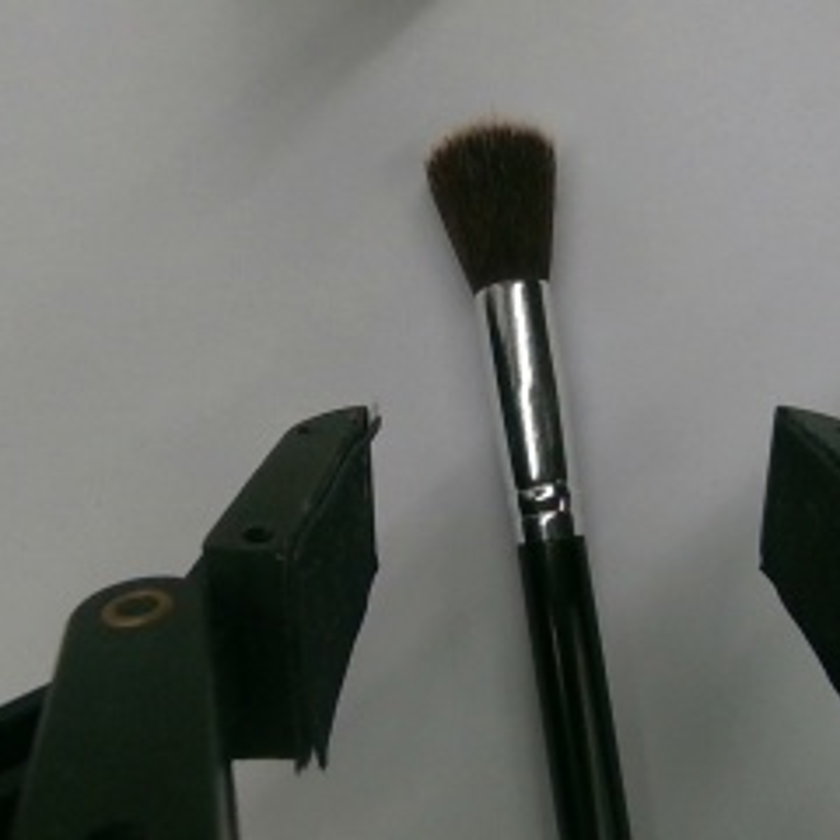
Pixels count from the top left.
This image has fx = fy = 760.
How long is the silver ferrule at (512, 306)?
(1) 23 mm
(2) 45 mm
(2)
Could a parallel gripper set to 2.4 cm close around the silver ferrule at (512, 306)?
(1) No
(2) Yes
(2)
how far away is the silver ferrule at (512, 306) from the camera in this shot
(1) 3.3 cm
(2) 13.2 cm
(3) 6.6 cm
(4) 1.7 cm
(2)
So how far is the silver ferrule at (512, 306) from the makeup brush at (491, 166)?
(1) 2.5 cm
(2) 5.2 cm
(1)
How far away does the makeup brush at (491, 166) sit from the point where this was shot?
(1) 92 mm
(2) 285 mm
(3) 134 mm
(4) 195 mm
(3)
